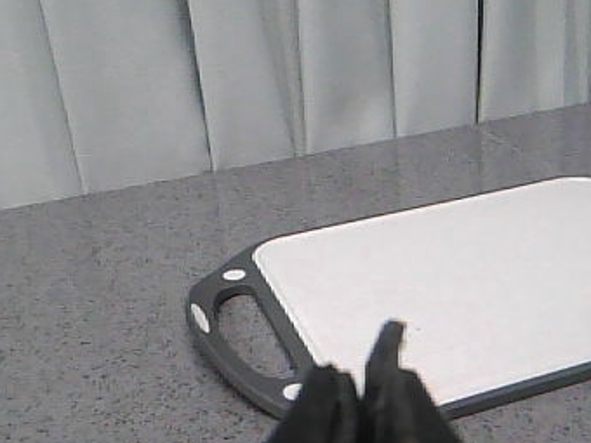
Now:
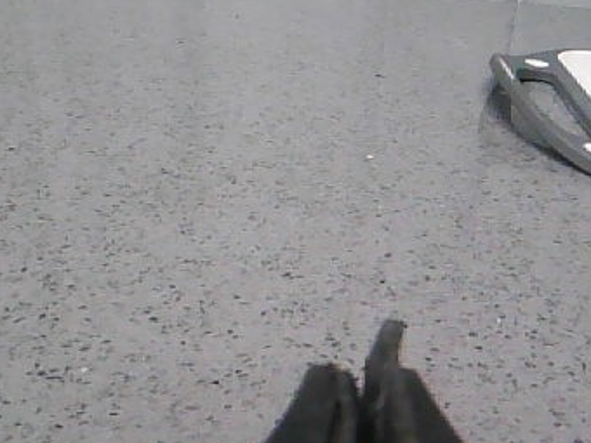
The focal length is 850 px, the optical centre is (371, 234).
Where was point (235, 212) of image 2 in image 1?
out of view
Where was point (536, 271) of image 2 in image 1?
out of view
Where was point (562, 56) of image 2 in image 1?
[257, 254]
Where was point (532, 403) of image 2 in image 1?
out of view
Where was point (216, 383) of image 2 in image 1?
out of view
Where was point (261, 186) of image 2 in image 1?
out of view
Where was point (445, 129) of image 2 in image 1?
[154, 405]
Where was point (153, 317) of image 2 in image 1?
out of view
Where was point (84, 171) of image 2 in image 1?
out of view
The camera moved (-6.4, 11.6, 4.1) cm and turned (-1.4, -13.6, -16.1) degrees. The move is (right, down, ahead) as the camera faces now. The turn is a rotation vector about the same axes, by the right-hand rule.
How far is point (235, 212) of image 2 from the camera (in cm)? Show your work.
In image 1: out of view, so can't triangulate
Depth: about 33.3 cm
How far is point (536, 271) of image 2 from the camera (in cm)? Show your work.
In image 1: out of view, so can't triangulate
Depth: about 31.4 cm
